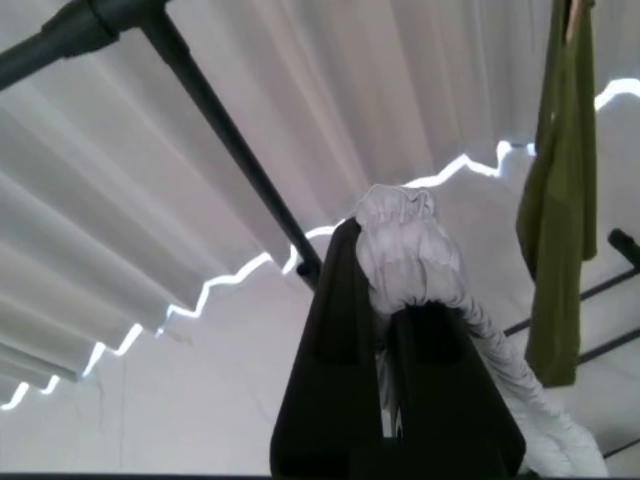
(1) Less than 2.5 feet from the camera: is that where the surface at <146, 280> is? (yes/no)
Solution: No.
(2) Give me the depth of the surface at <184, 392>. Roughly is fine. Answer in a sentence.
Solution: From the look of it, the surface at <184, 392> is 5 feet from the camera.
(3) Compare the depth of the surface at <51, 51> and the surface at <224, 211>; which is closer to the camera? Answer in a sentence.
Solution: Of the surface at <51, 51> and the surface at <224, 211>, the camera is closer to the surface at <51, 51>.
